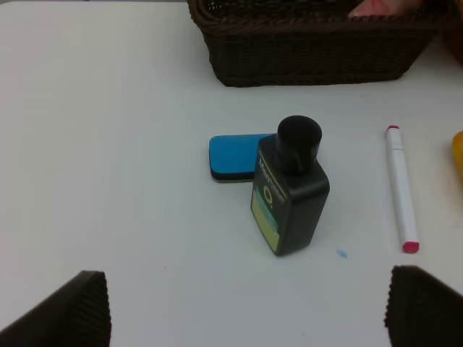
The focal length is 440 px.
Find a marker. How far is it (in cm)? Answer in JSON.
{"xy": [401, 189], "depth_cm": 43.5}
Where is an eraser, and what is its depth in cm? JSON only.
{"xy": [235, 156], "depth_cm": 44.5}
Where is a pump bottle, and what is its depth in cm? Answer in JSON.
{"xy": [289, 191], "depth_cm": 32.3}
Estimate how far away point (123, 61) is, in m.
0.540
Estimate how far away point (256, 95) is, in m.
0.521
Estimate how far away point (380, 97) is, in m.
0.531
